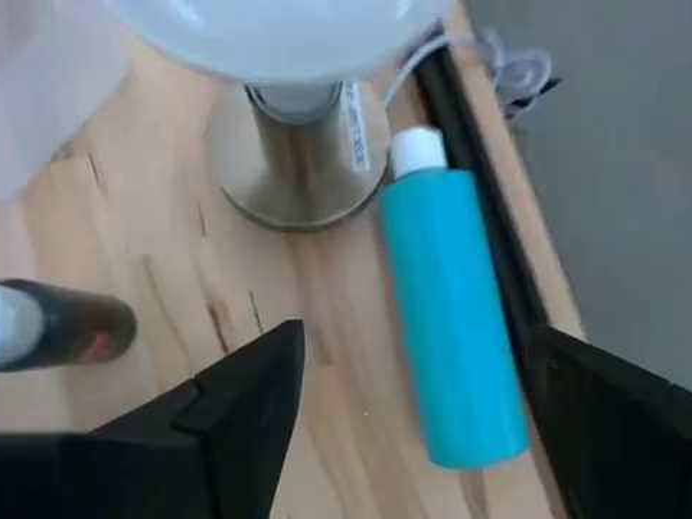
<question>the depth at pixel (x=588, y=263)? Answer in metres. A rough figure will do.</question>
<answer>About 1.16m.</answer>
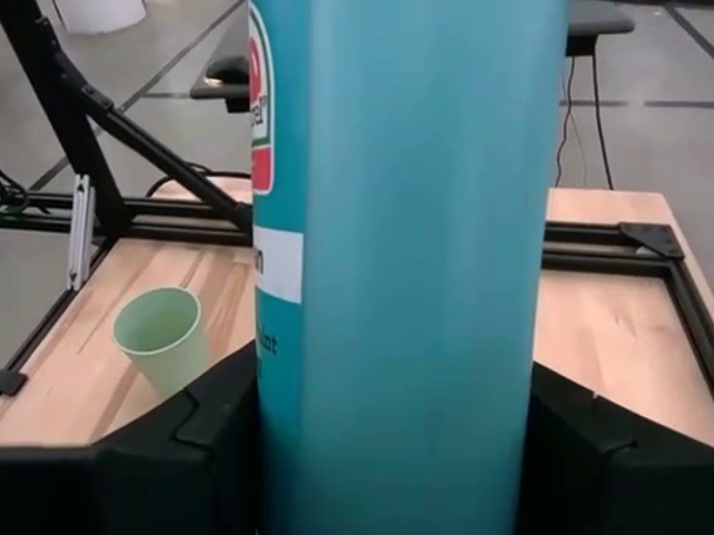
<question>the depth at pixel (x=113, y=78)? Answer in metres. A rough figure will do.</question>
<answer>About 3.18m.</answer>
